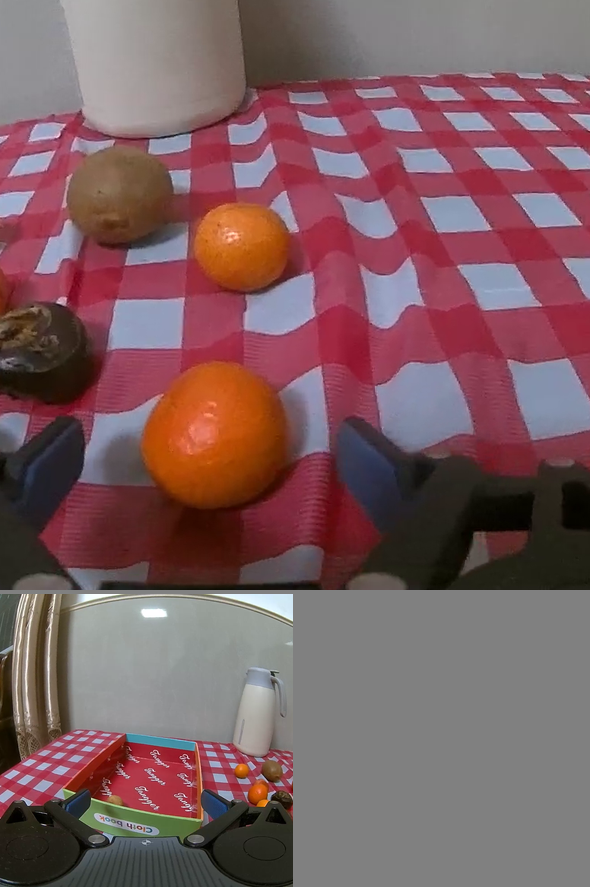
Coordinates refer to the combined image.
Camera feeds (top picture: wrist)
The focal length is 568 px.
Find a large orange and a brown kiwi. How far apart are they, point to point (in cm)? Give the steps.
Large orange: at (216, 435), depth ≈ 13.7 cm
Brown kiwi: at (119, 194), depth ≈ 25.3 cm
Offset across the image ≈ 9.1 cm
Depth offset = 25.3 − 13.7 = 11.6 cm
Total distance = √(offset across the image² + depth offset²) = √(9.1² + 11.6²) = 14.7 cm
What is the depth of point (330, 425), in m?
0.16
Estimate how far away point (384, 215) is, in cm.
26.4
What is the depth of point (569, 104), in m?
0.38
